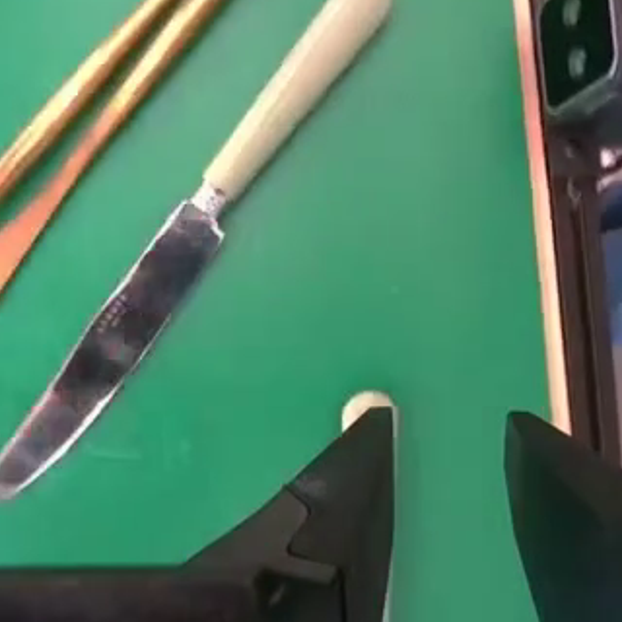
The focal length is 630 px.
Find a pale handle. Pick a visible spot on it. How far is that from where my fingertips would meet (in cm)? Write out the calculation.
Where the fingertips would meet: at (452, 437), depth ≈ 11.0 cm
Pale handle: at (346, 20), depth ≈ 22.7 cm
Forward = object depth - fingertip depth = 22.7 - 11.0 = 11.7 cm
Right of the fingertips ≈ -2.7 cm
Down from the fingertips ≈ -13.0 cm
Distance = √(forward² + right² + down²) = √(11.7² + (-2.7)² + (-13.0)²) = 17.7 cm
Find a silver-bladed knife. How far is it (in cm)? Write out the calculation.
Position in the image: (166, 273)
Edge pixels: (164, 226), (208, 258)
Size in pixels = √((208 - 164)² + (258 - 226)²) = 54 px
Physical size ≈ 1.8 cm
Distance = focal length · physical size / size in pixels = 630 · 1.8 / 54 = 21.0 cm
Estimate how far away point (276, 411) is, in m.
0.224
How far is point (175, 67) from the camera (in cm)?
21.7
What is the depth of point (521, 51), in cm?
24.3
